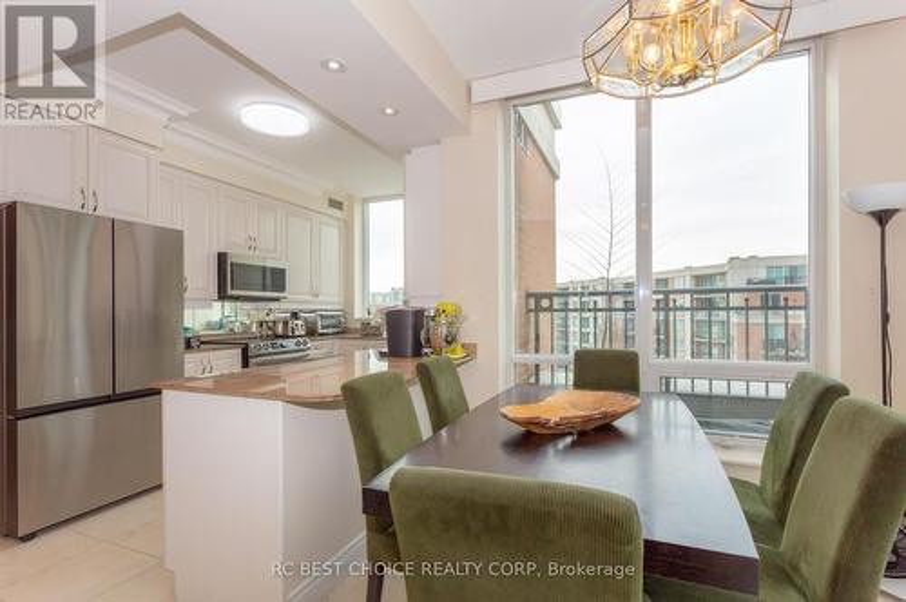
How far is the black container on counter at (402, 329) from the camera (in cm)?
302.0
